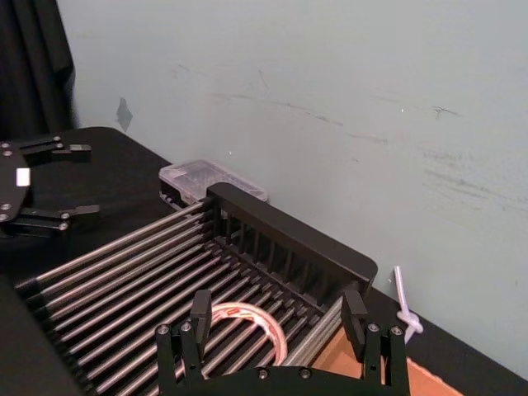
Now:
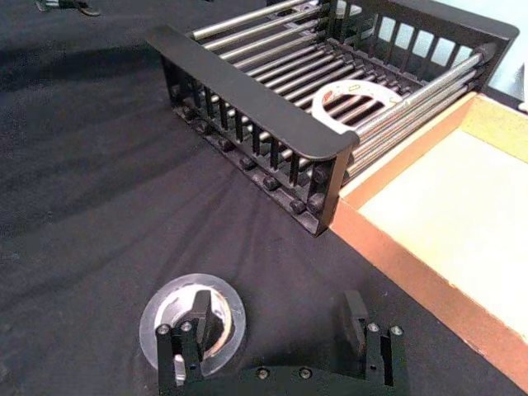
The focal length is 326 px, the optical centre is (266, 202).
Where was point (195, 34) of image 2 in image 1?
[41, 277]
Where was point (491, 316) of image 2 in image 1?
out of view
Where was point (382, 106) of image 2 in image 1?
[265, 327]
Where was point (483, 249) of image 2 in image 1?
out of view
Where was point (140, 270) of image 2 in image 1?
out of view
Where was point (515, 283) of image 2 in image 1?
out of view
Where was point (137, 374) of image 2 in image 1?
out of view
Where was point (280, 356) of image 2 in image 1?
out of view
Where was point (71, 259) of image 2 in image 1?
out of view
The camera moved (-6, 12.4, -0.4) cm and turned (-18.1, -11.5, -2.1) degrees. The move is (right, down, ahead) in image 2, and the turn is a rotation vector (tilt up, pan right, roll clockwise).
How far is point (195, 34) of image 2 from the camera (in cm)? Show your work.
In image 1: (41, 277)
Lens distortion: small
Without the rotation = (41, 277) rotated by (18.1, 11.5, 2.1) degrees = (129, 164)
Disparity in y = 164 - 34 = 130 px
Pixels from centre = 164 - 202 = -38 px
Depth = (focal length · move down - pixels from centre · move ahead) / disparity = (326 · 12.4 - (-38) · (-0.4)) / 130 = (4042.4 - 15.2) / 130 = 4027.2 / 130 = 31.0 cm
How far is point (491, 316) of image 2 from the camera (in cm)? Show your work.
In image 1: out of view, so can't triangulate
Estimated depth ≈ 17.1 cm
